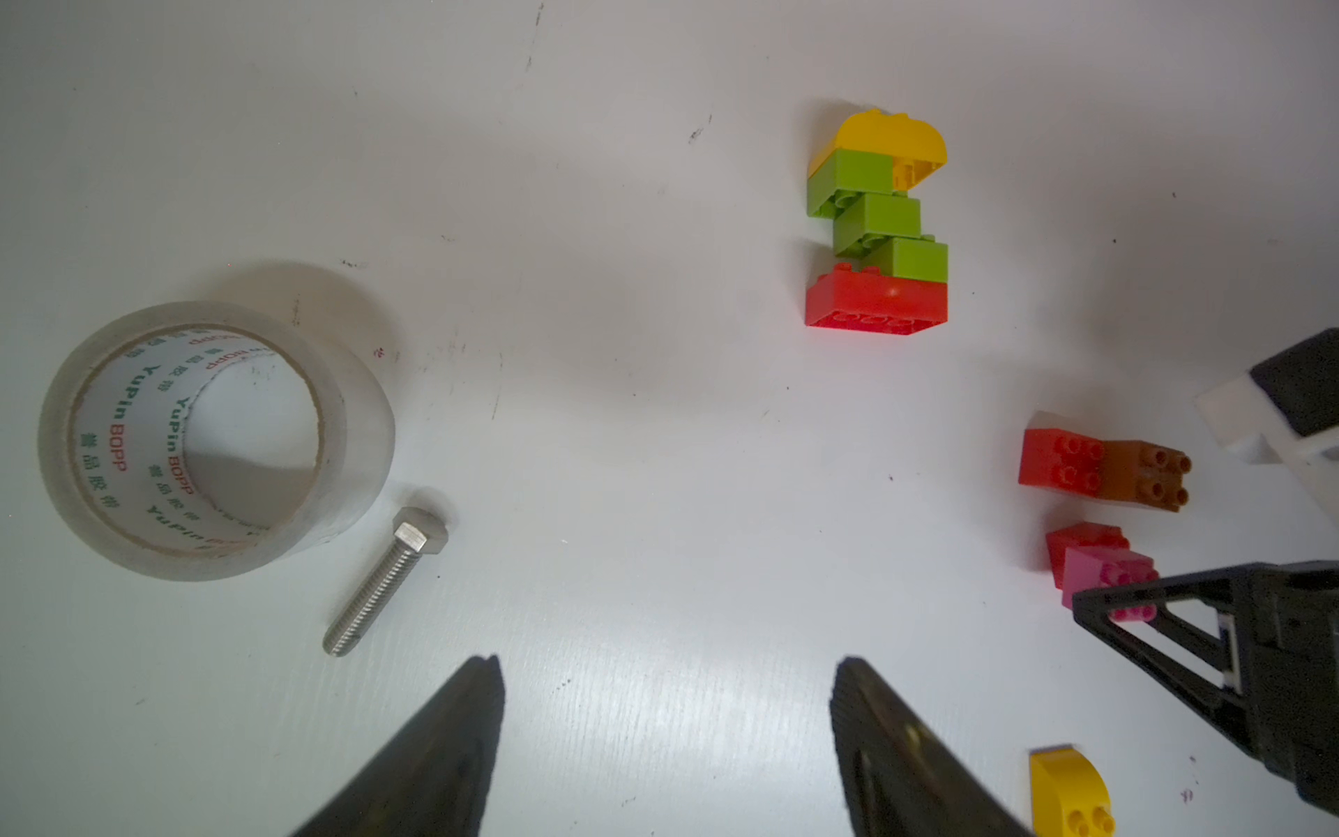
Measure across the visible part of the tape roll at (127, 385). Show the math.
Real size ≈ 9.3 cm
Edges: (216, 303), (216, 578)
Size in pixels = 578 - 303 = 275 px
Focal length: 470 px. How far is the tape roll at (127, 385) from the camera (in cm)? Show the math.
Distance = focal length * real size / size in pixels = 470 * 9.3 / 275 = 15.9 cm
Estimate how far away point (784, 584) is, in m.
0.25
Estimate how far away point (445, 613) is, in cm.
22.1
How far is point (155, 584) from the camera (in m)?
0.20
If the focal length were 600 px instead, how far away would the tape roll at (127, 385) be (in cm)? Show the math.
Distance = focal length * real size / size in pixels = 600 * 9.3 / 275 = 20.3 cm
